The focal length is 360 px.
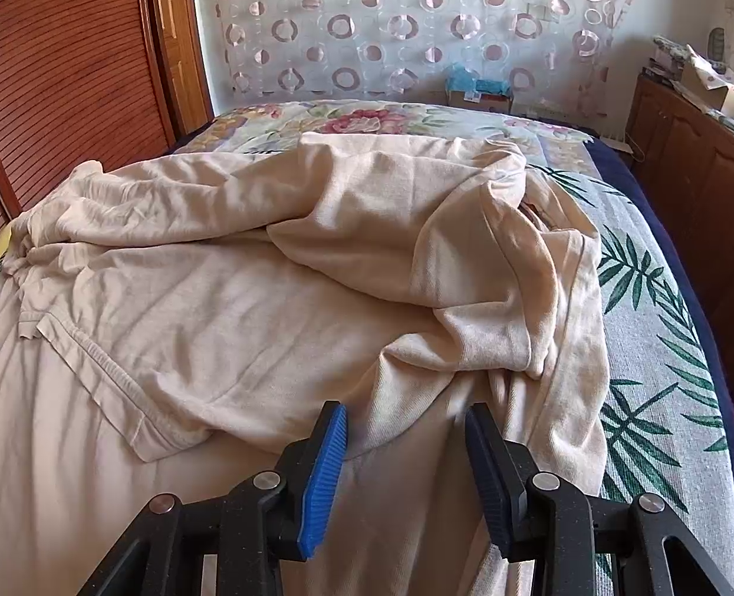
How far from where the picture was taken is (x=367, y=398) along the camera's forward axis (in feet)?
0.41

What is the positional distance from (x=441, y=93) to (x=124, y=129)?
147.1 cm

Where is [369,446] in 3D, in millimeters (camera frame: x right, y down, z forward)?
(0, 52, 121)

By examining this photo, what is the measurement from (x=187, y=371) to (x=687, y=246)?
1546mm

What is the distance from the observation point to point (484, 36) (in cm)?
139.1

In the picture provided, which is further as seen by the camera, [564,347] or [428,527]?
[564,347]

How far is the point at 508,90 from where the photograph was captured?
1456 millimetres

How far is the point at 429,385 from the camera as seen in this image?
0.426ft

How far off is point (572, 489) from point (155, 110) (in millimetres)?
1423

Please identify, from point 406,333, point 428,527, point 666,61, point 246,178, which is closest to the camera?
point 428,527

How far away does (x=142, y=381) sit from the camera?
152 millimetres

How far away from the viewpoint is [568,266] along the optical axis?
0.489 feet

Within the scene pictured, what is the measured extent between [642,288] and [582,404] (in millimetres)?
111

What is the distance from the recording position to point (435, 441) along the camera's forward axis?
12.0 cm

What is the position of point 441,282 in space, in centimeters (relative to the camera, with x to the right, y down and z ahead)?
(3.0, -0.7, 14.9)

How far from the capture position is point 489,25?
1341 mm

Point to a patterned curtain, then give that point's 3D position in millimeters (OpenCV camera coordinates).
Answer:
[409,8], at (159, -1430, 1370)

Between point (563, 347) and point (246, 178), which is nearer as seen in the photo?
point (563, 347)
